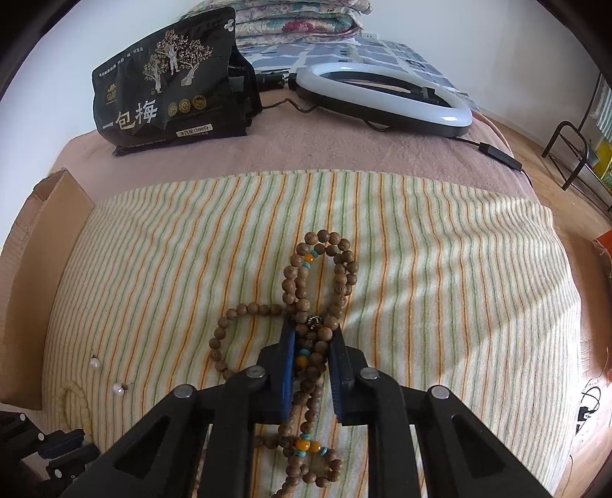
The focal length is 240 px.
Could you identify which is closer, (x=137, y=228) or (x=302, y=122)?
(x=137, y=228)

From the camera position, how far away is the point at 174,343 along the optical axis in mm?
118

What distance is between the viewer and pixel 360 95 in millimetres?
188

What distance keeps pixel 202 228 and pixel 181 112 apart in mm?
153

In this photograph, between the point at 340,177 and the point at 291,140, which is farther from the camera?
the point at 291,140

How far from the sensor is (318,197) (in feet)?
0.54

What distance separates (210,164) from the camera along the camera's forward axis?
19.6 centimetres

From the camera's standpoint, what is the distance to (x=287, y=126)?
0.22m

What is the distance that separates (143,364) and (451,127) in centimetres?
34.9

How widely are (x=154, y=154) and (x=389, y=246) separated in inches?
11.05

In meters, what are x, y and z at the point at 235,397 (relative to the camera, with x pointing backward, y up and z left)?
(-0.063, -0.041, 0.022)

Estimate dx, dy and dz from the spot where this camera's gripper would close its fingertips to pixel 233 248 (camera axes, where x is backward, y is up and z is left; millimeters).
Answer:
(-16, 48, 48)

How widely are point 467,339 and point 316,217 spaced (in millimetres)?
125

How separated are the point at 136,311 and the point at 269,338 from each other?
97 millimetres

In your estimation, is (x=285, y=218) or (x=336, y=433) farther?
(x=285, y=218)

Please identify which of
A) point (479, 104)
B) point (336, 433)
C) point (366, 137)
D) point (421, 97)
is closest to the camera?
point (336, 433)

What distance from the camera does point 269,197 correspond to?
0.538 feet

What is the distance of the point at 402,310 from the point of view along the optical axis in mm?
123

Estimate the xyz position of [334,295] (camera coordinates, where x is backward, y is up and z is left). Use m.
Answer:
(-0.126, -0.016, -0.014)

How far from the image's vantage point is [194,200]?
0.547 feet

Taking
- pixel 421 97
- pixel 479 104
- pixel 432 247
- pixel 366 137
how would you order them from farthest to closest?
pixel 479 104 → pixel 421 97 → pixel 366 137 → pixel 432 247

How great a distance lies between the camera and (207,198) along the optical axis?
167mm

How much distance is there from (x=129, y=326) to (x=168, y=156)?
19.2 cm

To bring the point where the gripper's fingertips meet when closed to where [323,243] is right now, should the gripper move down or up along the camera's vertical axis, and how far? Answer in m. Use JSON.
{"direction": "up", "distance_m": 0.050}

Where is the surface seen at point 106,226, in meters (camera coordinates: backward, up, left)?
(-0.165, 0.039, 0.195)

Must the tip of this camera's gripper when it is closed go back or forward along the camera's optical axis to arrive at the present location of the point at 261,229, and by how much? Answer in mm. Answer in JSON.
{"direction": "forward", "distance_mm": 22}

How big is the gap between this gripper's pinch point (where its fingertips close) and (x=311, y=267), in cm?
3.7
